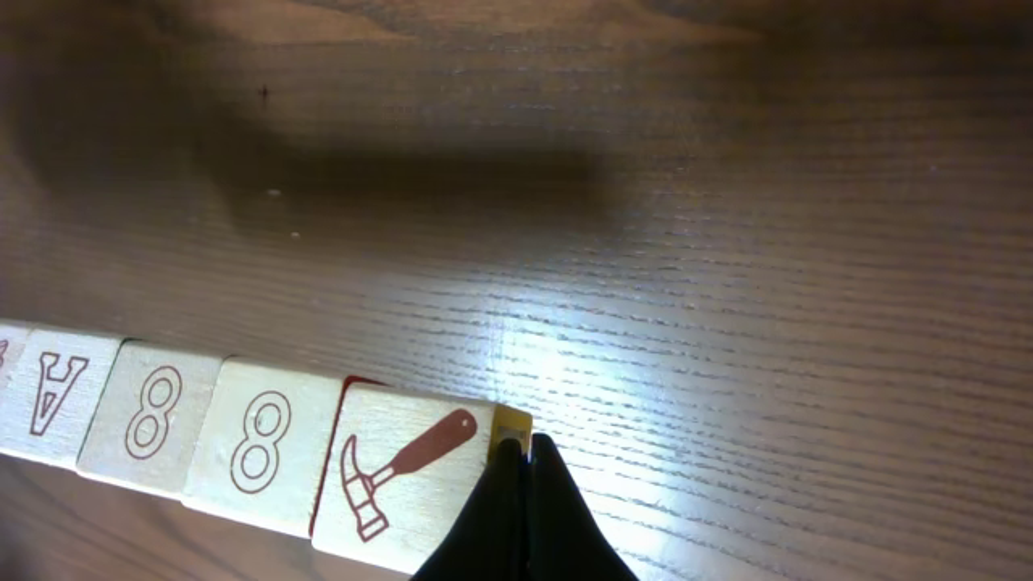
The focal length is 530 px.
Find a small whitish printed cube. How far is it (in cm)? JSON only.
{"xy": [263, 443], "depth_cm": 10.7}
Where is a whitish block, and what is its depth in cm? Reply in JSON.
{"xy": [149, 418], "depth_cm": 11.7}
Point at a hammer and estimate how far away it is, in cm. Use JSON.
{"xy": [454, 430], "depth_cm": 9.9}
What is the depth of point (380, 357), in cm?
20.0
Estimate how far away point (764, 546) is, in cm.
17.3
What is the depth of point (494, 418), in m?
0.098
